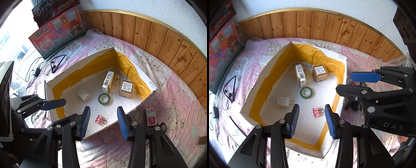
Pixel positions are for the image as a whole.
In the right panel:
[request] What's the distance to the box seen at (251,110) from the camera position? Give it in centimeters. Round it.
[reply] 18 cm.
[request] quick check: the wall panelling seen at (312,25) or the point at (333,71) closer to cam?
[reply] The point at (333,71).
[request] Relative to the camera, is the point at (322,107) nearer than the point at (265,57)?
[reply] Yes.
[request] What's the distance to the point at (313,92) from the camera position? Give it in centimeters. Round it.
[reply] 31 cm.
[request] The point at (321,39) — depth? Give it in centimeters. Round it.
[reply] 48 cm.
